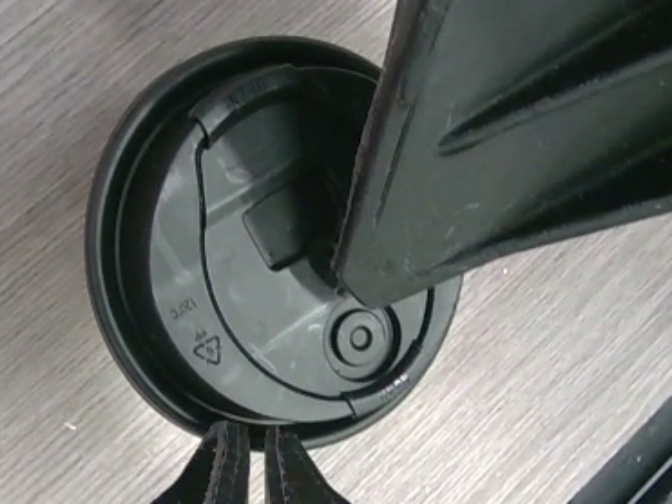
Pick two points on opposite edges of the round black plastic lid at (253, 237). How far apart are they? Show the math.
True size ≈ 8.2 cm
Endpoints: (186, 64), (333, 439)
Size in the image = √((333 - 186)² + (439 - 64)²) = 403 px
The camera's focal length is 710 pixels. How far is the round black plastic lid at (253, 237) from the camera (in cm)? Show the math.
Distance = focal length · true size / size in the image = 710 · 8.2 / 403 = 14.4 cm
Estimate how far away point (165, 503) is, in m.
0.100
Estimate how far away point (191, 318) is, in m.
0.136
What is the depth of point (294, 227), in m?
0.141
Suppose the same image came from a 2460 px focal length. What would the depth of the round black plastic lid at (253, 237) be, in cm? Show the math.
Distance = focal length · true size / size in the image = 2460 · 8.2 / 403 = 50.1 cm
